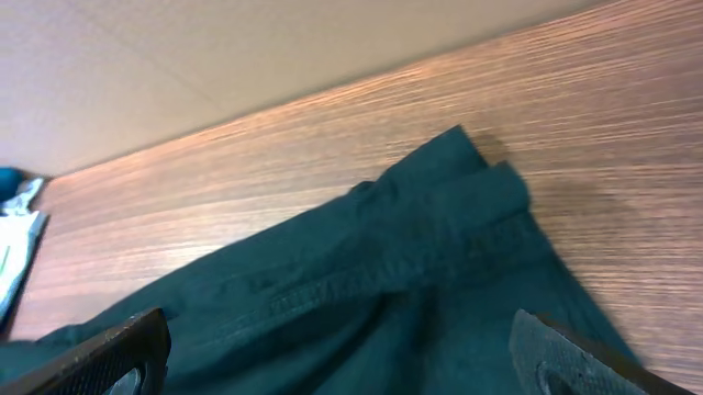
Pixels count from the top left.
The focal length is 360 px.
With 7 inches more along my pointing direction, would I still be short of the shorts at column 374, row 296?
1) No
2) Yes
1
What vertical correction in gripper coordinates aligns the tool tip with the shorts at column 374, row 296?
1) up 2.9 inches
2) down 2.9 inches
2
